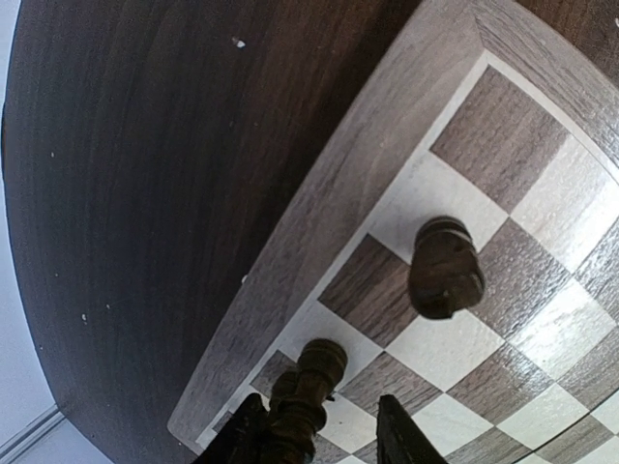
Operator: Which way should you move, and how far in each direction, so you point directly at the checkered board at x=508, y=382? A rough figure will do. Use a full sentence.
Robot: Getting the TCP in line with the checkered board takes 7 centimetres to the right and 0 centimetres up.
